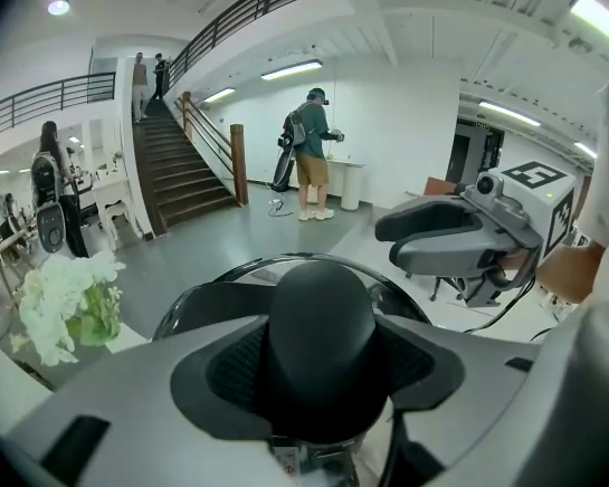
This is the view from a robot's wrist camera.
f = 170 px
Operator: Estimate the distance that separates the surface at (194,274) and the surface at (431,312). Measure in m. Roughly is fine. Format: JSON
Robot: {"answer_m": 2.2}
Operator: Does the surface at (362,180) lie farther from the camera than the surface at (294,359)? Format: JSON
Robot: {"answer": true}
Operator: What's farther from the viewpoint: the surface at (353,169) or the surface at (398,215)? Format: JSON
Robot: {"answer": "surface at (353,169)"}
